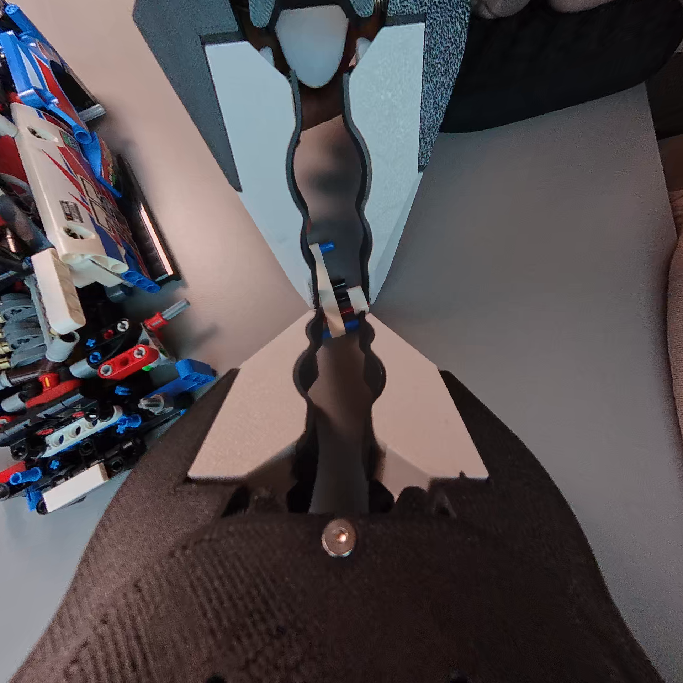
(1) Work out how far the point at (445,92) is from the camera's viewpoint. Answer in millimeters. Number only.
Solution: 98
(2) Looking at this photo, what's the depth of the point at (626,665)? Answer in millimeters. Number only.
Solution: 40
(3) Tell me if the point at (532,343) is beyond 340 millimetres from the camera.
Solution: no
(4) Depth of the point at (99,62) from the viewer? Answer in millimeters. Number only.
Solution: 212
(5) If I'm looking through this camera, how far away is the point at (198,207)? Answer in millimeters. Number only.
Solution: 179
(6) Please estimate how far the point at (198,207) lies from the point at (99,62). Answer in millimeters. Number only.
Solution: 156
